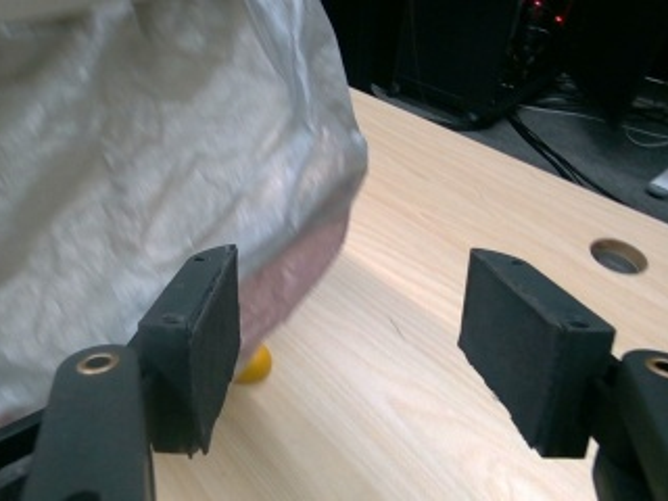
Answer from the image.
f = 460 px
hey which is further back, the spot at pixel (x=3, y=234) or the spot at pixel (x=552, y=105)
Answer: The spot at pixel (x=552, y=105)
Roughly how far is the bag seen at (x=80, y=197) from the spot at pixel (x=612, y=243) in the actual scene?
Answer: Approx. 483 millimetres
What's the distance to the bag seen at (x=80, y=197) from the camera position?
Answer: Approx. 126 millimetres
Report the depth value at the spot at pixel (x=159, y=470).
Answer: Approx. 293 millimetres
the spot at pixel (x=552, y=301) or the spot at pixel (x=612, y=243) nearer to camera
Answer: The spot at pixel (x=552, y=301)
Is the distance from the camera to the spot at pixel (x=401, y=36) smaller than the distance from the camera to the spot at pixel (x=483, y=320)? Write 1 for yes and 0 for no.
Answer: 0
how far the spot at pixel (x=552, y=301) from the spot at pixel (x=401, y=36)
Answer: Approx. 1953 millimetres
